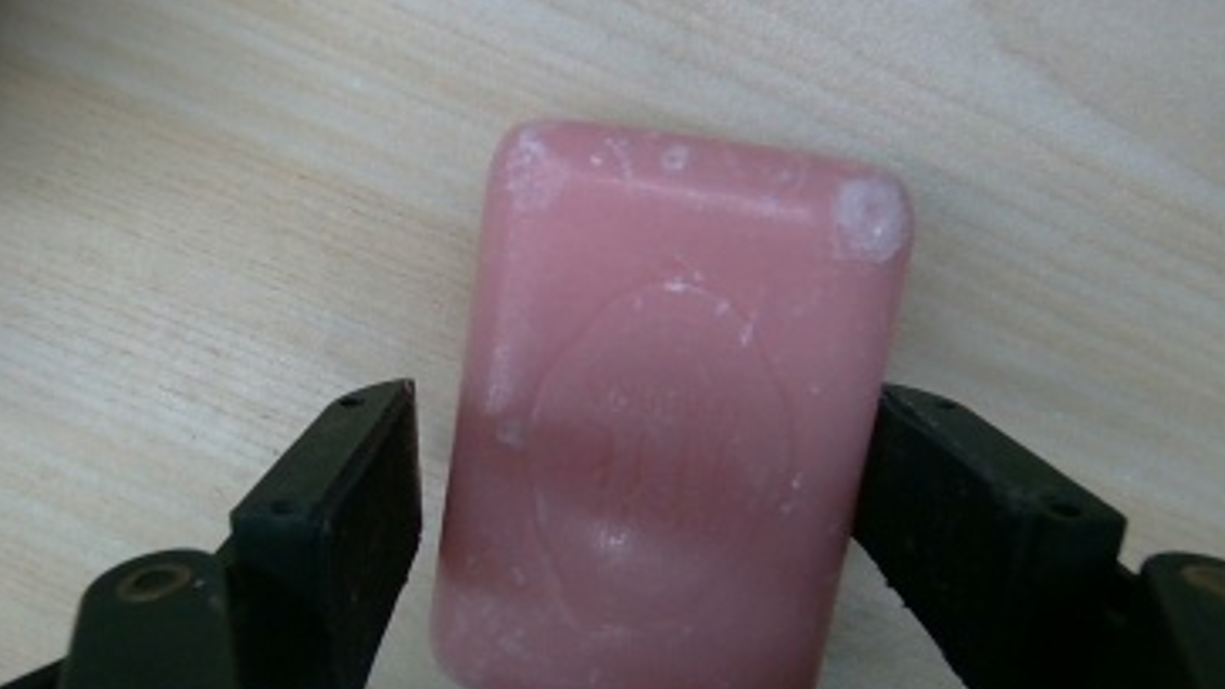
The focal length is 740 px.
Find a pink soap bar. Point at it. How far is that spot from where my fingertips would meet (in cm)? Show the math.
Where the fingertips would meet: at (633, 427), depth ≈ 11.2 cm
Pink soap bar: at (693, 268), depth ≈ 7.6 cm
Forward = object depth − fingertip depth = 7.6 − 11.2 = -3.6 cm
Right of the fingertips ≈ 0.3 cm
Down from the fingertips ≈ -1.9 cm
Total distance = √(forward² + right² + down²) = √((-3.6)² + 0.3² + (-1.9)²) = 4.1 cm
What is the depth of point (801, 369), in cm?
7.7
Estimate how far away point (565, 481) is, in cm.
8.0
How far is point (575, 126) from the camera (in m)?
0.078
